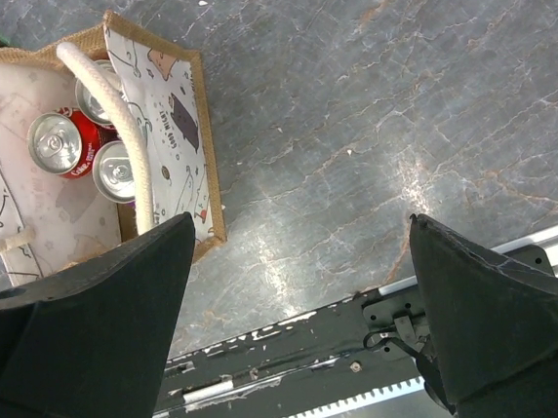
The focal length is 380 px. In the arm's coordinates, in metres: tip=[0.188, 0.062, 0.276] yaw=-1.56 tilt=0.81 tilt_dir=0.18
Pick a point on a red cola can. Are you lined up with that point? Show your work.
Red cola can: pixel (65, 140)
Spot straight below the gripper: (344, 177)
Gap right in the image: about -0.234 m
Gap up in the image: about 0.038 m
Image right, in the arm's axes = (cos(yaw), sin(yaw)) = (cos(-1.56), sin(-1.56)) = (0.011, -1.000)
Image up, in the arm's axes = (-sin(yaw), cos(yaw)) = (1.000, 0.011)
Move = gap right * image right + gap up * image up = -0.234 * (0.011, -1.000) + 0.038 * (1.000, 0.011) = (0.035, 0.234) m
Target = tip + move = (0.188, 0.062) + (0.035, 0.234) = (0.223, 0.296) m
Distance to move = sqrt(0.035^2 + 0.234^2) = 0.237 m
Lined up (within 0.02 m)? 0.237 >= 0.02, so no
